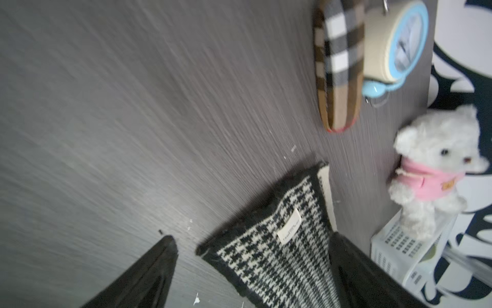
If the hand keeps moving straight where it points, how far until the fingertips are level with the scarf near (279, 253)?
In the gripper's forward direction, the gap from the tips to the scarf near (279, 253) measures 11.4 cm.

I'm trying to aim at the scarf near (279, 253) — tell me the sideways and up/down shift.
The lateral and vertical move bringing the gripper in line with the scarf near (279, 253) is 5.0 cm to the right and 17.7 cm down.

